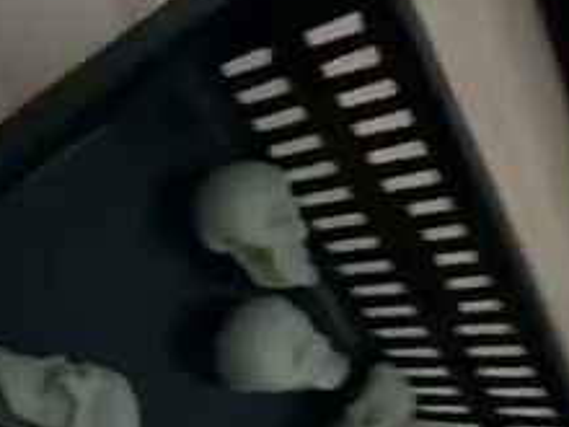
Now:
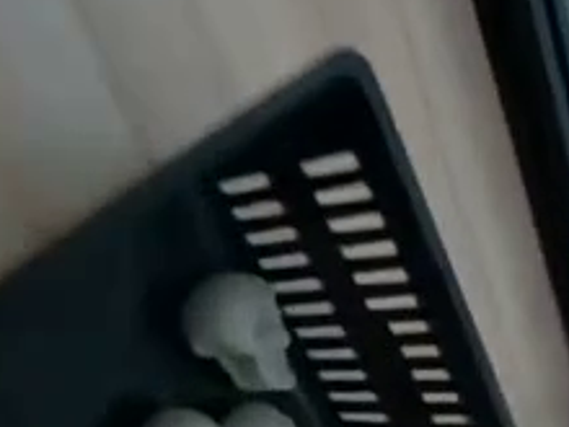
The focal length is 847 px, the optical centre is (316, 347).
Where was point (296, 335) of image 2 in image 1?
[313, 226]
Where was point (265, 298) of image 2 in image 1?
[279, 188]
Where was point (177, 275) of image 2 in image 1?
[182, 167]
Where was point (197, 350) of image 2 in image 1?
[211, 246]
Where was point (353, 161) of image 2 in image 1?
[358, 23]
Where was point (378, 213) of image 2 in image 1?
[390, 81]
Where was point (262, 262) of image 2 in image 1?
[273, 149]
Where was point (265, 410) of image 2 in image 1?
[279, 304]
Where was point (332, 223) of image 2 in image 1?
[342, 98]
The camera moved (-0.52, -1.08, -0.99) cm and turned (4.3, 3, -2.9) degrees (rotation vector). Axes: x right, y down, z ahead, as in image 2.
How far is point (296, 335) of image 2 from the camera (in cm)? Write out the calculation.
Match in image 1: (313, 226)
Lens distortion: small
Corrected for the turn = (313, 226) rotated by (-4.3, -3, 2.9) degrees = (273, 289)
Parallax in y = 289 - 335 = -46 px
Pixels from centre = 289 - 347 = -58 px
Depth = (focal length * move down - pixels from centre * move ahead) / parallax = (847 * (-1.08) - (-58) * (-0.99)) / (-46) = (-914.76 - 57.42) / (-46) = -972.18 / (-46) = 21.1 cm
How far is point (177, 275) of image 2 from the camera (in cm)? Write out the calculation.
Match in image 1: (182, 167)
Lens distortion: small
Corrected for the turn = (182, 167) rotated by (-4.3, -3, 2.9) degrees = (146, 224)
Parallax in y = 224 - 275 = -51 px
Pixels from centre = 224 - 347 = -123 px
Depth = (focal length * move down - pixels from centre * move ahead) / parallax = (847 * (-1.08) - (-123) * (-0.99)) / (-51) = (-914.76 - 121.77) / (-51) = -1036.53 / (-51) = 20.3 cm
